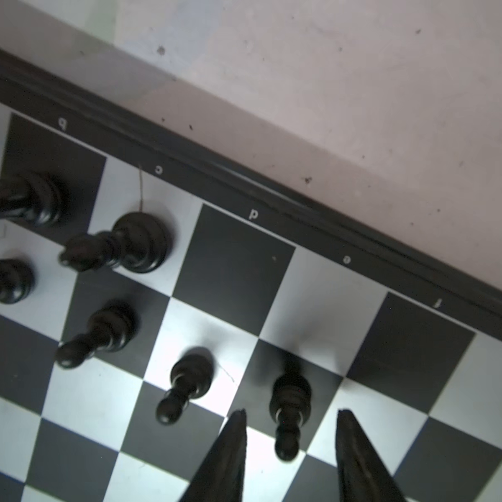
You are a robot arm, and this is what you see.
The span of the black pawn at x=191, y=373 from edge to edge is 12 millimeters.
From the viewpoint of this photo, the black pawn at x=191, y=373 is 103 millimeters away.
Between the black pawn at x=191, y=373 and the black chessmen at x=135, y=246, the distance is 47 millimeters.
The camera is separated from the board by 102 millimeters.
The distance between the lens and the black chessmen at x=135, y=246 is 88 millimeters.
